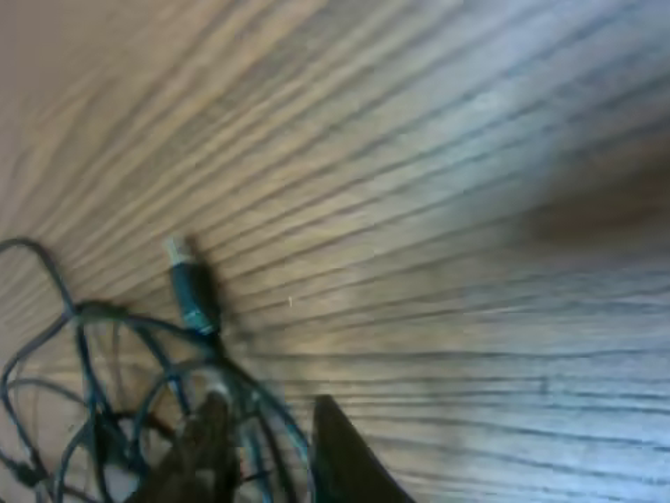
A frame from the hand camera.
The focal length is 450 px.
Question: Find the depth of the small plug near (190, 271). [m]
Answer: 0.178 m

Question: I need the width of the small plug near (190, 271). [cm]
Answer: 1.6 cm

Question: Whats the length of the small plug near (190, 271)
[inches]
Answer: 1.6 in

